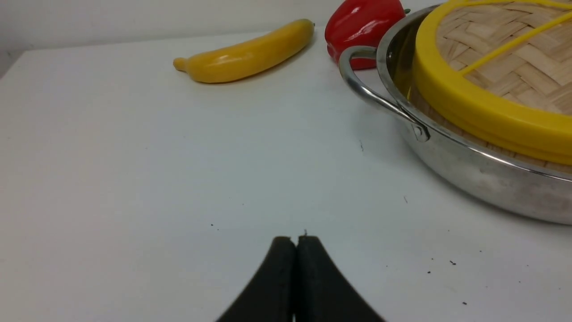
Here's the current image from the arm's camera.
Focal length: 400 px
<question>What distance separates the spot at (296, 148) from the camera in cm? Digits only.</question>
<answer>36.6</answer>
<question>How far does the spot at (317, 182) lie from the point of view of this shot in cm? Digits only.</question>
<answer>33.0</answer>
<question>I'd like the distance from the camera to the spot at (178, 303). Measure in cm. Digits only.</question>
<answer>25.5</answer>
